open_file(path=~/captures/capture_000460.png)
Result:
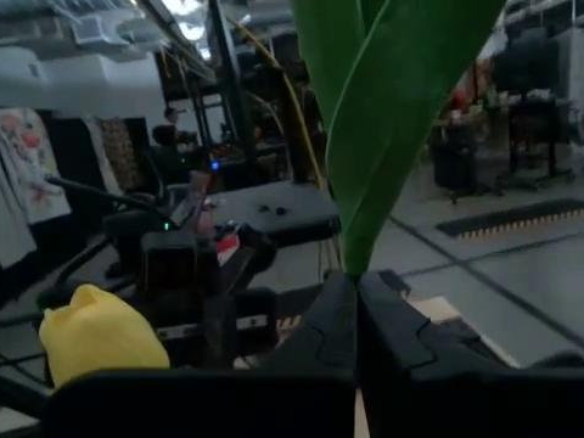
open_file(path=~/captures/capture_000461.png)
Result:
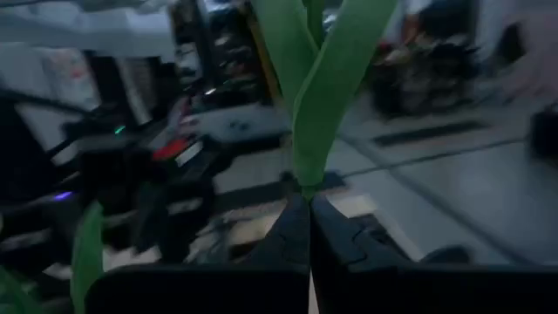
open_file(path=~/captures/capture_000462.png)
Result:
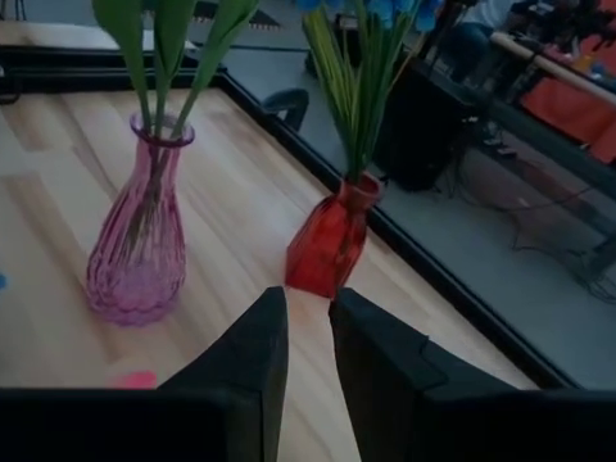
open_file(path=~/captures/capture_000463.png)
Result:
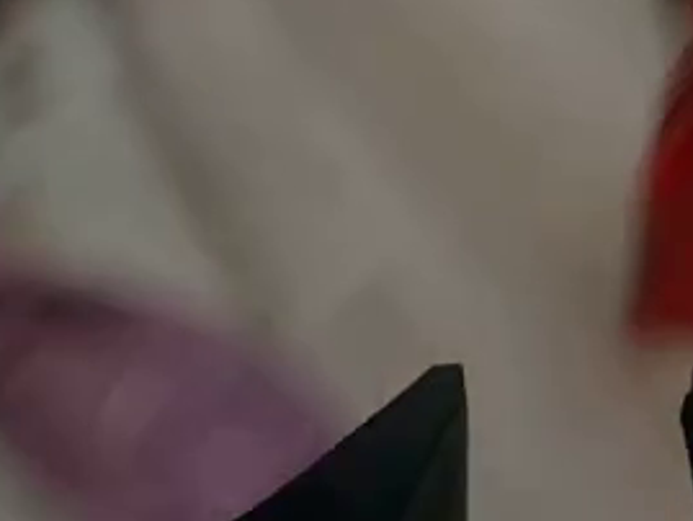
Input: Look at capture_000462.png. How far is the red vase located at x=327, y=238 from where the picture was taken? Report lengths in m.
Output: 0.35
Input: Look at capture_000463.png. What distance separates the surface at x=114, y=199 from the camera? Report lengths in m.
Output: 0.33
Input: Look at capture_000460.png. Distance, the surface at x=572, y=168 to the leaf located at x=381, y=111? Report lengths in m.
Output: 5.13
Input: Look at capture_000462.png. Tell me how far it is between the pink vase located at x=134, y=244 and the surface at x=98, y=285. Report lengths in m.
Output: 0.05
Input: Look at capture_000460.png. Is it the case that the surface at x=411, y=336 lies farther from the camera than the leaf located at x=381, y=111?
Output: no
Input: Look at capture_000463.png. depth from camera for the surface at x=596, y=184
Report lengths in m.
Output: 0.26
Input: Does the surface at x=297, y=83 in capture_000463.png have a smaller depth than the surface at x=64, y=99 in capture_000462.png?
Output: yes
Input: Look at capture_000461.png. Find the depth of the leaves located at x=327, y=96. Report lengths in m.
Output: 0.11
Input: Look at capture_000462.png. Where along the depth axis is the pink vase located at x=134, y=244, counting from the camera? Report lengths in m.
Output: 0.25
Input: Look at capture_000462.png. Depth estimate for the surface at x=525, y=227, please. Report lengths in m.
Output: 2.59
